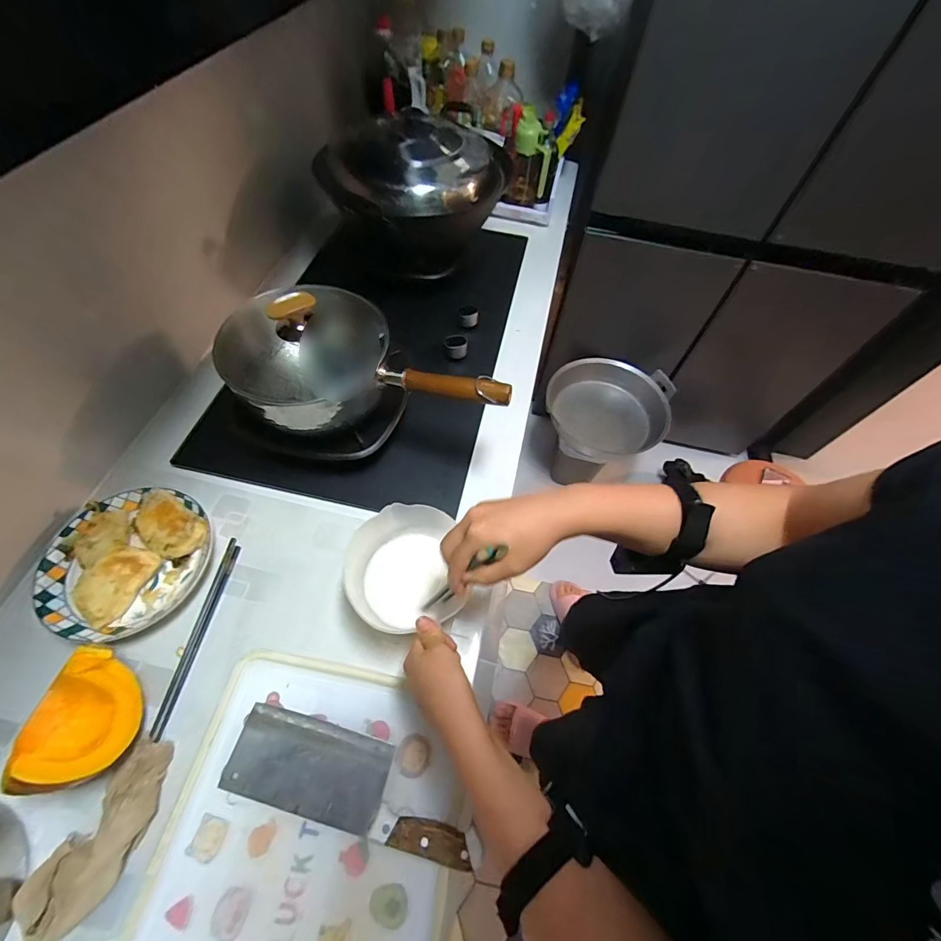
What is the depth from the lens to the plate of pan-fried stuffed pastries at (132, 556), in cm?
53.7
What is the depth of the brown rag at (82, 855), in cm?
40.6
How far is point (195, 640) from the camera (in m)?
0.514
